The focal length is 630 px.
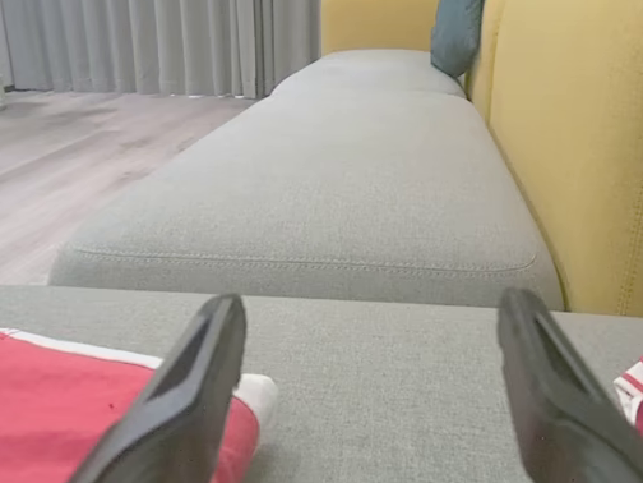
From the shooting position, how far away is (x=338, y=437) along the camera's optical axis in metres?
0.304

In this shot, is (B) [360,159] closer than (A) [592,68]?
No

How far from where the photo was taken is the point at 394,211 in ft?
2.309

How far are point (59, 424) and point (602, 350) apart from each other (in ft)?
1.041

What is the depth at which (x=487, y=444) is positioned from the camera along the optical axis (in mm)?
295

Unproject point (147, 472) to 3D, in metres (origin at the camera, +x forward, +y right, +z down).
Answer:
(0.072, -0.020, 0.026)

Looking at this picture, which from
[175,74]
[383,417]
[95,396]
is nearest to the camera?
[95,396]

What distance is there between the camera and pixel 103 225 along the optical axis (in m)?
0.716

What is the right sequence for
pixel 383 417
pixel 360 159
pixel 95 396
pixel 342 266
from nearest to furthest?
1. pixel 95 396
2. pixel 383 417
3. pixel 342 266
4. pixel 360 159

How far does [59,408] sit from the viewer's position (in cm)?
24.8

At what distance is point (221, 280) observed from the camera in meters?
0.652

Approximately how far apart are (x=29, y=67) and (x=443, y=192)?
3928mm

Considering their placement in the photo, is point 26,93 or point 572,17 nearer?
point 572,17

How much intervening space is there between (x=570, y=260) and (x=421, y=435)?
419 mm

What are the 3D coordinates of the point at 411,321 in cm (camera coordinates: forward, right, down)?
(43.6, 6.3, 5.6)

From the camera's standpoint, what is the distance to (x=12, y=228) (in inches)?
67.94

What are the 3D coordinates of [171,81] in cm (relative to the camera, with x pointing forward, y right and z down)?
(393.4, -90.8, -97.4)

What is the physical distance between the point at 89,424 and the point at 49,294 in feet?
0.944

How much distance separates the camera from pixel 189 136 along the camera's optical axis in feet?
9.159

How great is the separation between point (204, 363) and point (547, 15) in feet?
3.201

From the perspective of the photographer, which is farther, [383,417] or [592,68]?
[592,68]

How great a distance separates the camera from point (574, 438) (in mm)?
77
